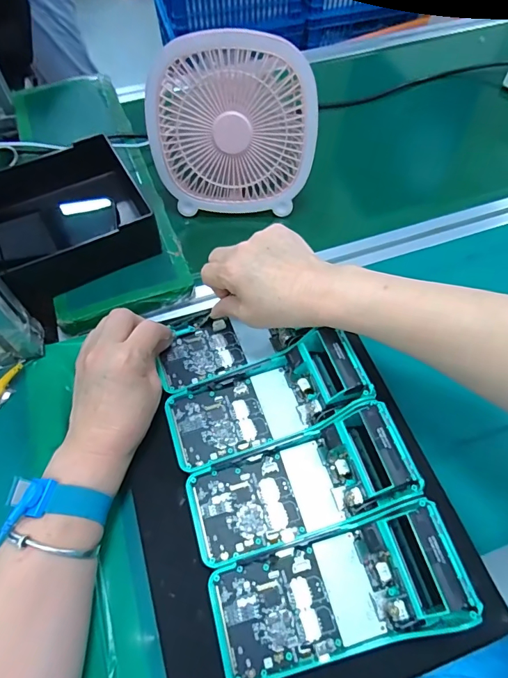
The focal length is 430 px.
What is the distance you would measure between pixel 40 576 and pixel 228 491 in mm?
143

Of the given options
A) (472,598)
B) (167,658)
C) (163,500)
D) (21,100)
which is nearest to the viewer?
(472,598)

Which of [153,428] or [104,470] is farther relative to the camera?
[153,428]

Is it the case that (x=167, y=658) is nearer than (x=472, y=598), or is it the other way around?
(x=472, y=598)

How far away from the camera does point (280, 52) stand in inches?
17.13

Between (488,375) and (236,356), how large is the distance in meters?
0.220

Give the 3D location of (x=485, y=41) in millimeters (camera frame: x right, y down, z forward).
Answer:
(430, -553, 795)

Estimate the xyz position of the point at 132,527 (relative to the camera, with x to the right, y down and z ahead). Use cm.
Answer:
(-10.3, 16.0, 36.2)

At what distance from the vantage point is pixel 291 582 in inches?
12.52

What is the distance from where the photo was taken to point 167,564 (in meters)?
0.335

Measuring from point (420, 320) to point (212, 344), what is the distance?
20.0 centimetres

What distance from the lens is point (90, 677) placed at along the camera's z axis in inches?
12.01

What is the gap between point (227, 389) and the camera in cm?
39.8

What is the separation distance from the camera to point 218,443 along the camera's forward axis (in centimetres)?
37.3

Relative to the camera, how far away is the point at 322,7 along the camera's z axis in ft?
5.002

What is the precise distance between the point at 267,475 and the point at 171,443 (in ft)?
0.285

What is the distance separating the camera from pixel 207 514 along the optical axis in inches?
13.44

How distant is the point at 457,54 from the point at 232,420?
2.850 ft

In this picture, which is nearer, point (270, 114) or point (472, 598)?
point (472, 598)

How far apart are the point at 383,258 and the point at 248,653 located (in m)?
0.415

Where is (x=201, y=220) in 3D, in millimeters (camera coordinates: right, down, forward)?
(-69, -155, 558)

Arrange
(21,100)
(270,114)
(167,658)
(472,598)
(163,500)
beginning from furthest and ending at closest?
(21,100) → (270,114) → (163,500) → (167,658) → (472,598)

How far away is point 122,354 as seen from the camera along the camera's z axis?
334mm
